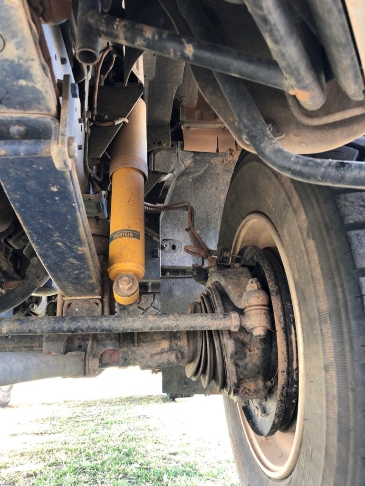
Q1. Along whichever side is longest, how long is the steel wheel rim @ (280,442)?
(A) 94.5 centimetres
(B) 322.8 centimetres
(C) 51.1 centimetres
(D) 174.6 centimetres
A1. C

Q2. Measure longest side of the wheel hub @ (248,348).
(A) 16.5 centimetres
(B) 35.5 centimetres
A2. B

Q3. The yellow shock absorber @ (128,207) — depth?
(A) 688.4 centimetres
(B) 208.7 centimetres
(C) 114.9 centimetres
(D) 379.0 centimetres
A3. C

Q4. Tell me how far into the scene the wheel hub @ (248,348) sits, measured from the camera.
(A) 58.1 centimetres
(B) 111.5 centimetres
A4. B

